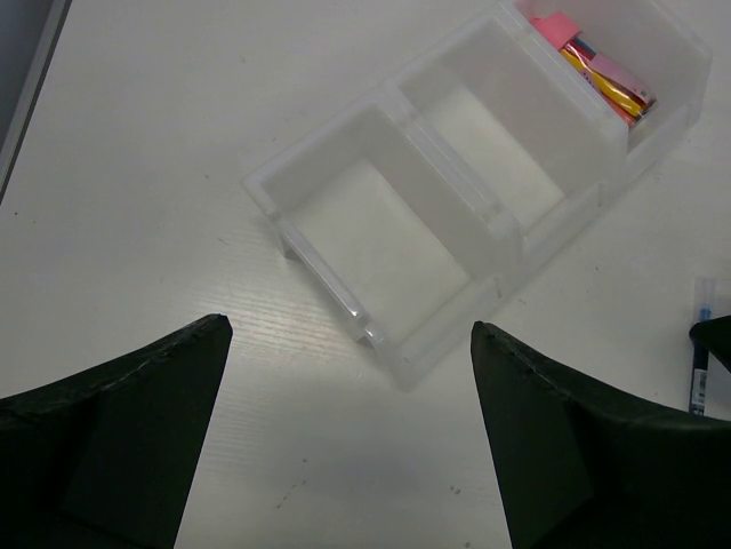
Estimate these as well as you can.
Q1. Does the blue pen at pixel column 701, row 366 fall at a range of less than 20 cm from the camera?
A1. no

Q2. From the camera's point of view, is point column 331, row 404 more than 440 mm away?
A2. no

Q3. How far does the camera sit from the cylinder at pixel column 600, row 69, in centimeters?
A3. It's roughly 38.4 cm from the lens.

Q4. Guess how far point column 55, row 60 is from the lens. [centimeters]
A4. 37.7 cm.

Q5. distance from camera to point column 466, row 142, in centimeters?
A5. Around 39.9 cm.

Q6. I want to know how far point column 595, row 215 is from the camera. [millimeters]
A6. Roughly 401 mm.

